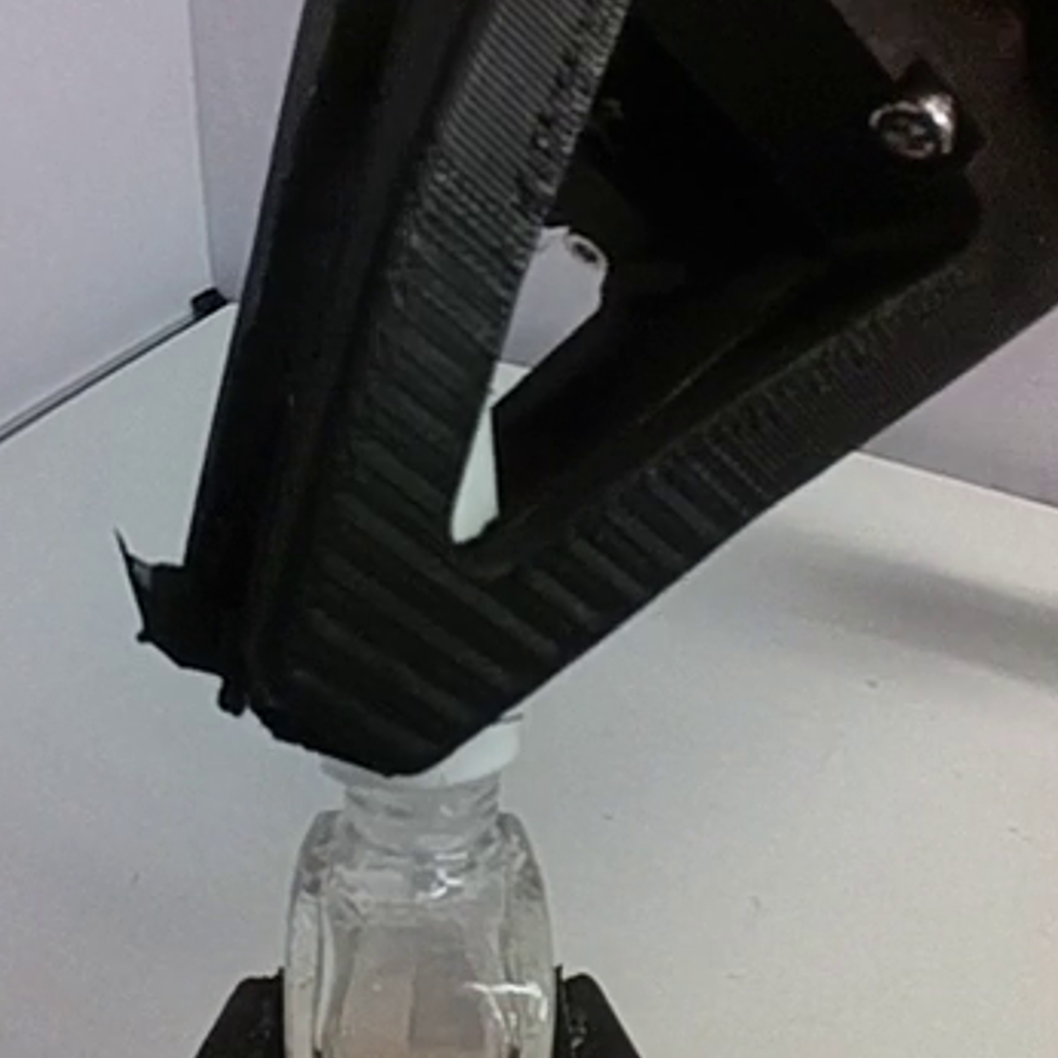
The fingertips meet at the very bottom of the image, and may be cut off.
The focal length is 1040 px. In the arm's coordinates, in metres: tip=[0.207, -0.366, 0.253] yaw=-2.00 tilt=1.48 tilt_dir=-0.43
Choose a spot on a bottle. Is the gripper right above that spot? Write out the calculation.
Bottle: pixel (423, 949)
Going straight down, the gripper lands at: (430, 1012)
Gap right in the image ≈ -0.001 m
Gap up in the image ≈ -0.004 m
Image right, in the arm's axes = (cos(yaw), sin(yaw)) = (cos(-2.00), sin(-2.00)) = (-0.416, -0.909)
Image up, in the arm's axes = (-sin(yaw), cos(yaw)) = (0.909, -0.416)
Move = gap right * image right + gap up * image up = -0.001 * (-0.416, -0.909) + (-0.004) * (0.909, -0.416) = (-0.003, 0.003) m
Target = tip + move = (0.207, -0.366) + (-0.003, 0.003) = (0.204, -0.363) m
Length of the move = sqrt((-0.003)^2 + 0.003^2) = 0.004 m
Lined up (within 0.02 m)? 0.004 < 0.02, so yes
